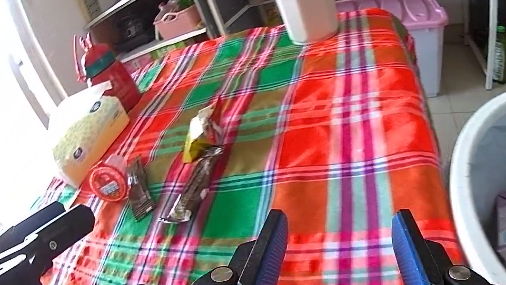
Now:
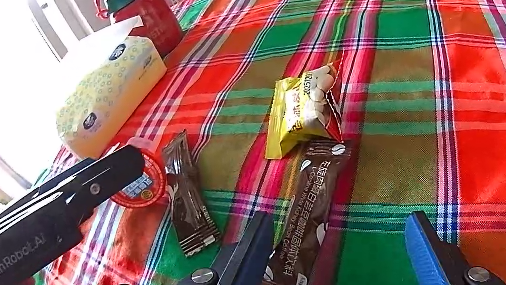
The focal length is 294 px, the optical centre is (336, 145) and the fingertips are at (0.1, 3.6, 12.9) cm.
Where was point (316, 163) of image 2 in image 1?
[204, 159]
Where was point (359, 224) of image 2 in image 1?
[224, 187]
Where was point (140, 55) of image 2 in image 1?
[111, 109]
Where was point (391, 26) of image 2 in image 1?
[268, 75]
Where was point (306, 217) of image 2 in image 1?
[196, 185]
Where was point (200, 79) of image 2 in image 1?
[151, 125]
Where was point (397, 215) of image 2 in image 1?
[243, 180]
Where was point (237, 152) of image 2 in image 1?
[168, 162]
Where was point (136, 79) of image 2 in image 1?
[109, 125]
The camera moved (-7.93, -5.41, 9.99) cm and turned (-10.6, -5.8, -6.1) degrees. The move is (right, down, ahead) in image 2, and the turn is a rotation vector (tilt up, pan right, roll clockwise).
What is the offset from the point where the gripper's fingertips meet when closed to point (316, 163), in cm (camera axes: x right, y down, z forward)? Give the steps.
Same point in image 1: (204, 159)
Lens distortion: too large to triangulate
Depth by eye ≈ 14.8 cm
Right of the camera = (x − centre x) × depth ÷ focal length = (316 − 336) × 14.8 ÷ 294 = -1.0 cm
Down from the camera = (y − centre y) × depth ÷ focal length = (163 − 145) × 14.8 ÷ 294 = 0.9 cm
Offset = (right, down, depth) − fingertips = (-1.0, 0.9, 14.8) − (0.1, 3.6, 12.9) = (-1.1, -2.7, 1.9) cm
Would closing now pinch that exact spot? no
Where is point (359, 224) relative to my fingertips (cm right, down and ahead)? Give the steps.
Same point in image 1: (224, 187)
Lens distortion: too large to triangulate
Depth by eye ≈ 13.4 cm
Right of the camera = (x − centre x) × depth ÷ focal length = (359 − 336) × 13.4 ÷ 294 = 1.0 cm
Down from the camera = (y − centre y) × depth ÷ focal length = (224 − 145) × 13.4 ÷ 294 = 3.6 cm
Offset = (right, down, depth) − fingertips = (1.0, 3.6, 13.4) − (0.1, 3.6, 12.9) = (0.9, 0.0, 0.5) cm
Would closing now pinch that exact spot? yes
